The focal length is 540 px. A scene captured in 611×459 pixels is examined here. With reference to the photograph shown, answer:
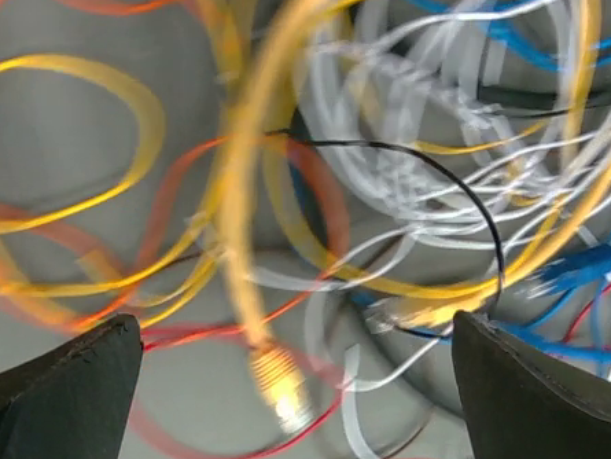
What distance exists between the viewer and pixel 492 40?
0.618 feet

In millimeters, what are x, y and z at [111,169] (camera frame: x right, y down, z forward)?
(-62, -19, 172)

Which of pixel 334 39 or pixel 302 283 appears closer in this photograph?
pixel 334 39

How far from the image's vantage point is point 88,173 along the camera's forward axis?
170 millimetres

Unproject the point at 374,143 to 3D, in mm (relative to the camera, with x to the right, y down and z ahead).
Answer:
(23, -29, 187)

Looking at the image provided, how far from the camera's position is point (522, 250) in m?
0.223

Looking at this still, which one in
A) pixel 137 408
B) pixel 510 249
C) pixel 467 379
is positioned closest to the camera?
pixel 467 379

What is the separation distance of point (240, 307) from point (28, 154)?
0.084 m

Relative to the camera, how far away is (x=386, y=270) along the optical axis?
0.209 meters

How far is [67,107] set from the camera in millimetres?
163

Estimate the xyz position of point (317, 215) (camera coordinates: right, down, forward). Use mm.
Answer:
(4, -5, 193)

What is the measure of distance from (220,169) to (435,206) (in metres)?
0.082

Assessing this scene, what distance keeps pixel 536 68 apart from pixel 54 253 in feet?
0.588

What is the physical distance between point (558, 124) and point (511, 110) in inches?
0.84

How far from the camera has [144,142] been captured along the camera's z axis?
0.172 m

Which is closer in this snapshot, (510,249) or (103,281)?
(103,281)

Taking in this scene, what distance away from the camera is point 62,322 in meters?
0.182

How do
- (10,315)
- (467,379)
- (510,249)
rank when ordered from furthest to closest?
(510,249)
(10,315)
(467,379)

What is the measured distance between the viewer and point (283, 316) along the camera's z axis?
0.205 meters

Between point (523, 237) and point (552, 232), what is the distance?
0.040 ft

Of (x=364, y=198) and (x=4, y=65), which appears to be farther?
(x=364, y=198)

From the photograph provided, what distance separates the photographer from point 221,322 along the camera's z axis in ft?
0.652

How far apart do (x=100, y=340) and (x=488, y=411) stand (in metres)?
0.089
